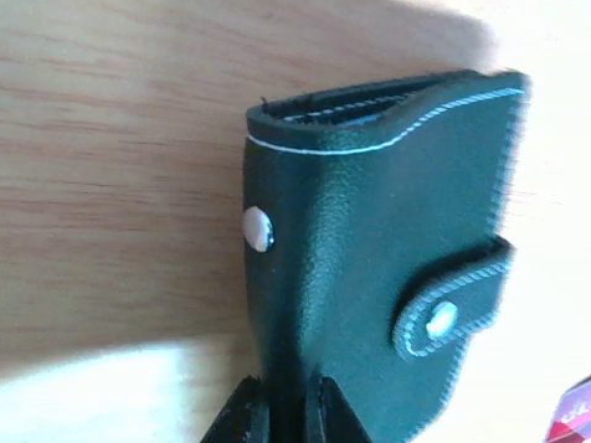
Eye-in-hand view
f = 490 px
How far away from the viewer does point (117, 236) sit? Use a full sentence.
Seen from the camera, point (117, 236) lies at a depth of 86 mm.

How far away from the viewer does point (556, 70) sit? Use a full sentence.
Seen from the camera, point (556, 70) lies at a depth of 134 mm.

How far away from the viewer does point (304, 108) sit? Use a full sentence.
Seen from the camera, point (304, 108) lies at a depth of 90 mm.

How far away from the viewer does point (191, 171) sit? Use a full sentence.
Seen from the camera, point (191, 171) lies at a depth of 89 mm.

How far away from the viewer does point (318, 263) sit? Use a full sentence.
Seen from the camera, point (318, 263) lies at a depth of 80 mm.

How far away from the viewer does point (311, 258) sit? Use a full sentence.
Seen from the camera, point (311, 258) lies at a depth of 79 mm.

